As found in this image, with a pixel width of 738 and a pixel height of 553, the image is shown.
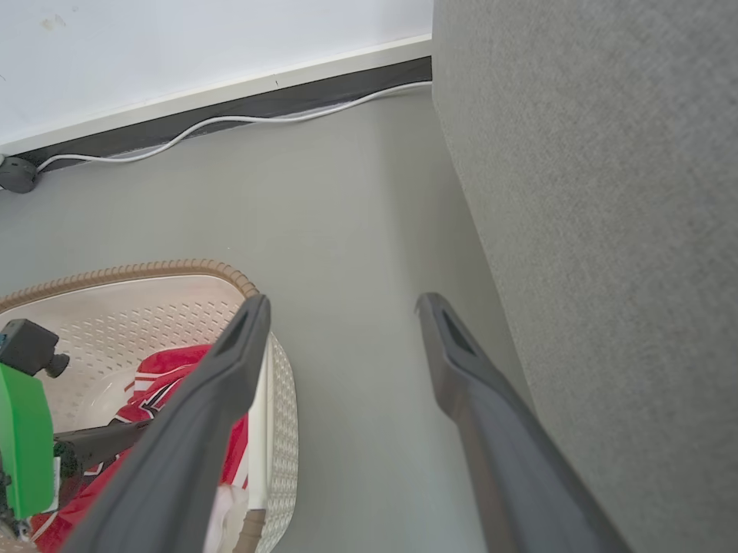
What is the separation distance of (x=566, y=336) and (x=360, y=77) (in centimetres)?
45.1

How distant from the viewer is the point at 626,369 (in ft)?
0.42

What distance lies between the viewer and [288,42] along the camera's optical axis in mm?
455

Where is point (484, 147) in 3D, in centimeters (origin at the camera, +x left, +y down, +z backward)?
(-6.6, -7.5, -22.5)

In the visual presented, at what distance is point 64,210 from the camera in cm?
49.3

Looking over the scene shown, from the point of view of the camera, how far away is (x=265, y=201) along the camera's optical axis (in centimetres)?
44.9

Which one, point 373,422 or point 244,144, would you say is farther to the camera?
point 244,144

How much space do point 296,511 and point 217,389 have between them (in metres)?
0.27

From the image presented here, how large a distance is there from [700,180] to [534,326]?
0.11 metres

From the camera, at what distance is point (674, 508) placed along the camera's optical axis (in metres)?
0.12

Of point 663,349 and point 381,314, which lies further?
point 381,314

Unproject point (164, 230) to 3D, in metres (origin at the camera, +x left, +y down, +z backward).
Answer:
(0.253, -0.057, -0.449)

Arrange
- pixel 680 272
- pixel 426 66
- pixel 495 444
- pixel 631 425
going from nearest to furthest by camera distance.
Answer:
pixel 495 444 < pixel 680 272 < pixel 631 425 < pixel 426 66

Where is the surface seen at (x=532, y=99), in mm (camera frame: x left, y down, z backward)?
(-68, -74, -163)

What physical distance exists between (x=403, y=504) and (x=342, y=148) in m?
0.39

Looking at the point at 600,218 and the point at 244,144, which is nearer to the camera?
the point at 600,218

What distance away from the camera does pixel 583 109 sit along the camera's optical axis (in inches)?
5.24

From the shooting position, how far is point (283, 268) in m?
0.40

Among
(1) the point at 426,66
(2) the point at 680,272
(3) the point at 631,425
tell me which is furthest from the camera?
(1) the point at 426,66

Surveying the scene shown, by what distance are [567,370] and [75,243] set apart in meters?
0.56

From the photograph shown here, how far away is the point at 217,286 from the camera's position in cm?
26.1

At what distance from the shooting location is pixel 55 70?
42.8 cm

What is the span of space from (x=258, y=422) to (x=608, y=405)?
0.15m
